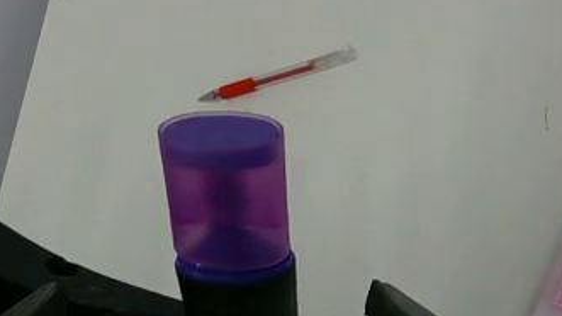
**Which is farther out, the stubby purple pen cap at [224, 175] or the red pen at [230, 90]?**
red pen

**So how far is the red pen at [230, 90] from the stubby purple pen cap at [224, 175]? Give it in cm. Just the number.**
38.4

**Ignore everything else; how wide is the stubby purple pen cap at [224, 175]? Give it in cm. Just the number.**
2.5

